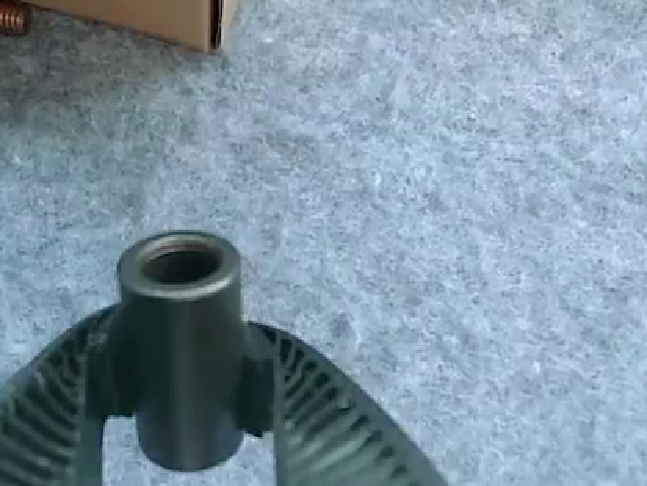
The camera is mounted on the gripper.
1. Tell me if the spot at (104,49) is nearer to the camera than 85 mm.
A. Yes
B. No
B. No
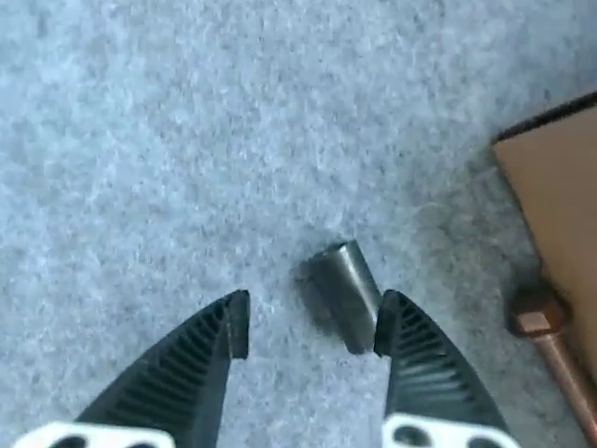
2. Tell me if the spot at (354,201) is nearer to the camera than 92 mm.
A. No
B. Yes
A. No
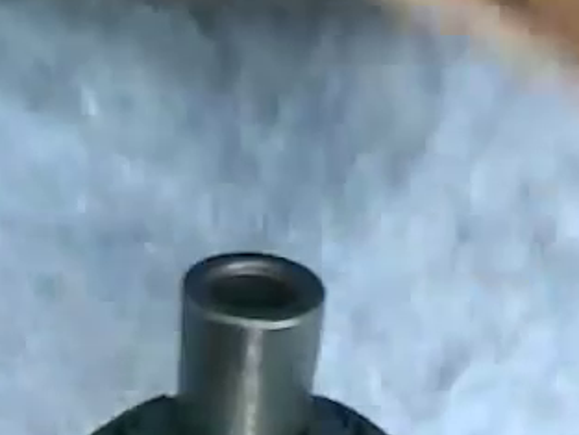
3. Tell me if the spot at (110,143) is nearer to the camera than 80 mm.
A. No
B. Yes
A. No
